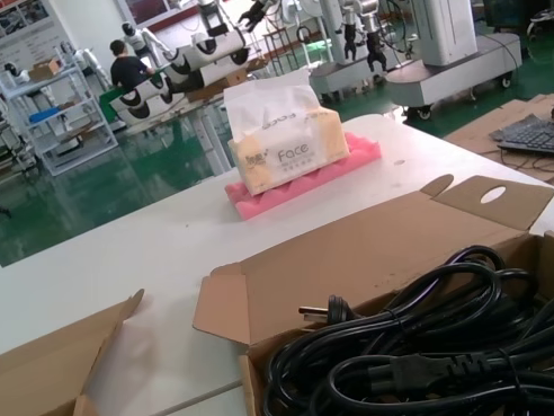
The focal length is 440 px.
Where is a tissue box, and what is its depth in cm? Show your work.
Pixel: (285, 147)
Edge pixels: (231, 145), (333, 111)
Span in pixels = sqrt((333 - 231)^2 + (145 - 111)^2) = 108 px
Actual span: about 15.2 cm
Distance from the camera = focal length * actual span / span in pixels = 440 * 15.2 / 108 = 61.9 cm
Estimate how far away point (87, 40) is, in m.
4.92
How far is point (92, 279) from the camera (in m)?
0.71
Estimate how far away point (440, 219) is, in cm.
43.8
